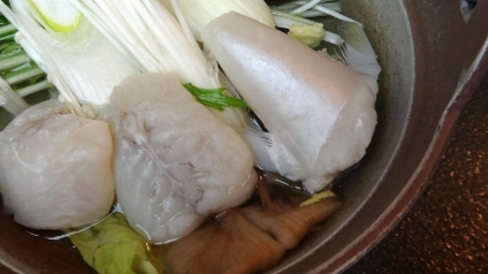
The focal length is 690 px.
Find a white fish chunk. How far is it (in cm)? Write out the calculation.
Position in the image: (296, 100)
Edge pixels: (220, 17), (353, 162)
Size in the image = √((353 - 220)² + (162 - 17)²) = 197 px
Actual size ≈ 5.3 cm
Distance = focal length · actual size / size in the image = 690 · 5.3 / 197 = 18.6 cm
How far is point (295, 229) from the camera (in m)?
0.177
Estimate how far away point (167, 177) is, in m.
0.184
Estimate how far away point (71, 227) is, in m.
0.193
